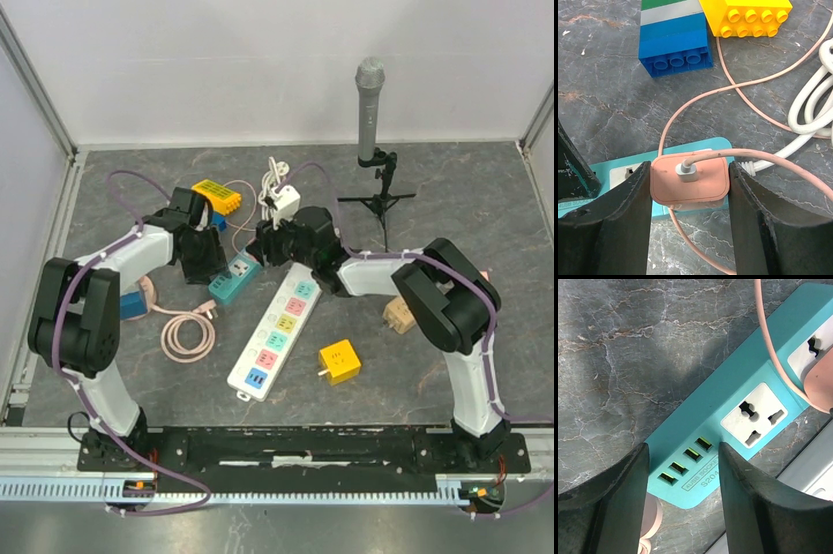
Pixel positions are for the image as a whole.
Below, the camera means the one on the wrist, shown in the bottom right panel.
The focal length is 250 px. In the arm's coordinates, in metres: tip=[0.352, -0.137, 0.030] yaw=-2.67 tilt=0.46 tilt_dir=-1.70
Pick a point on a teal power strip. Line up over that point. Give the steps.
Teal power strip: at (737, 411)
Where the gripper would land: (682, 448)
Error right in the picture ~ 0.031 m
Error up in the picture ~ 0.023 m
Picture right, in the arm's axes = (cos(yaw), sin(yaw)) = (cos(-2.67), sin(-2.67)) = (-0.891, -0.454)
Picture up, in the arm's axes = (-sin(yaw), cos(yaw)) = (0.454, -0.891)
Move = error right * picture right + error up * picture up = 0.031 * (-0.891, -0.454) + 0.023 * (0.454, -0.891) = (-0.017, -0.035) m
Goal = tip + move = (0.352, -0.137) + (-0.017, -0.035) = (0.335, -0.172) m
Distance to move = sqrt((-0.017)**2 + (-0.035)**2) = 0.039 m
Lined up already (within 0.02 m)? 0.039 >= 0.02, so no
